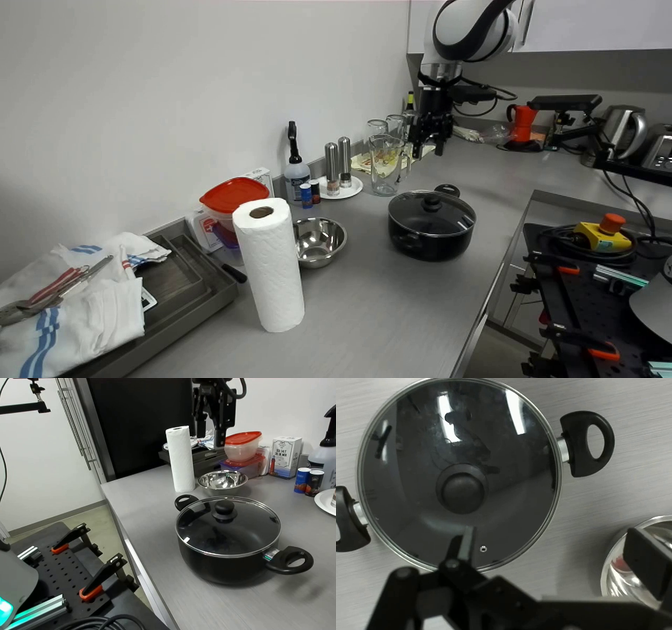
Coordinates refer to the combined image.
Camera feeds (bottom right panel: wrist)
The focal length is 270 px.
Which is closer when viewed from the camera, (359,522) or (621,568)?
(359,522)

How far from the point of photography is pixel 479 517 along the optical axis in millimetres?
346

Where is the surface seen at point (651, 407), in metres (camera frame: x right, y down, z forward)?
(0.237, -0.155, 0.440)

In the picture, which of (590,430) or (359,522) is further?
(590,430)

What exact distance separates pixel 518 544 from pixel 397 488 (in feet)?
0.548

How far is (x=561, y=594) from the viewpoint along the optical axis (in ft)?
1.721

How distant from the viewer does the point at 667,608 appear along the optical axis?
0.281 feet

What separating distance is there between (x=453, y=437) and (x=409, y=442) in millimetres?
52

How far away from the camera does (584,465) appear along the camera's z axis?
0.335m

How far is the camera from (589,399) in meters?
0.426

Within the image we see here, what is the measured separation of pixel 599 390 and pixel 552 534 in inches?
9.74

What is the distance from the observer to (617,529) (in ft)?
1.631

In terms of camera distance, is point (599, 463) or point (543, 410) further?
point (543, 410)

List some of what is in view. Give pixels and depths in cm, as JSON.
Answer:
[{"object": "knob", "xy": [462, 492], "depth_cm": 27.3}]

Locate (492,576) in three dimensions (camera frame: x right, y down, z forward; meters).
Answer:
(-0.021, 0.134, 0.499)

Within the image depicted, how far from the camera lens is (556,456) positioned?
0.324 m

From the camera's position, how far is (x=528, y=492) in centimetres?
34.1

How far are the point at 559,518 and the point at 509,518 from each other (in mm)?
159
